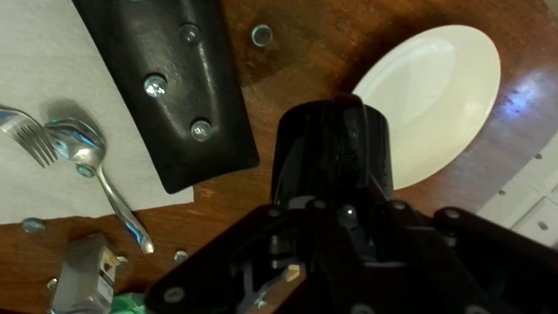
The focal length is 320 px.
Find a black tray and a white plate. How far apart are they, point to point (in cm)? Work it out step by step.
Black tray: pixel (175, 109), depth ≈ 28.3 cm
White plate: pixel (430, 107), depth ≈ 40.4 cm
Offset across the image ≈ 28.2 cm
Depth offset = 40.4 - 28.3 = 12.1 cm
Distance = √(offset across the image² + depth offset²) = √(28.2² + 12.1²) = 30.7 cm
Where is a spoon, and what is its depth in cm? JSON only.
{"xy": [80, 146], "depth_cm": 28.3}
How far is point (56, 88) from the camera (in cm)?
26.7
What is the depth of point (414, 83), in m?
0.370
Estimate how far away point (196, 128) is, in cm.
29.7
